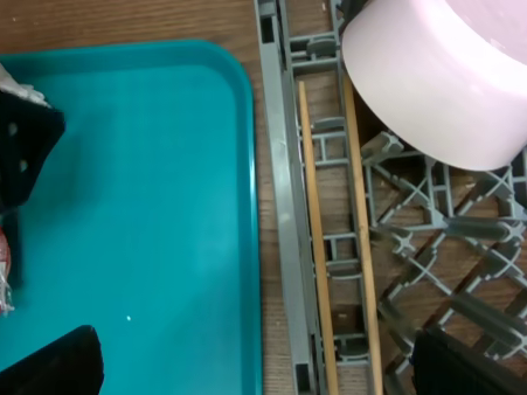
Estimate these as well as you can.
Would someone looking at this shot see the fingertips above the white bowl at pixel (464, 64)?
No
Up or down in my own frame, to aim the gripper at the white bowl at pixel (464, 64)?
Up
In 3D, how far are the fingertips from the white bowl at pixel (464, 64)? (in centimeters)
Approx. 14.3 centimeters
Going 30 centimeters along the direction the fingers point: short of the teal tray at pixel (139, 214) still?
No
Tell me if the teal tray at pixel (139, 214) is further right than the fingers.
No
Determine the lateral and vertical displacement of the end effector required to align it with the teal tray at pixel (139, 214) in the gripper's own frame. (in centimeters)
9.4 centimeters to the left and 5.7 centimeters down
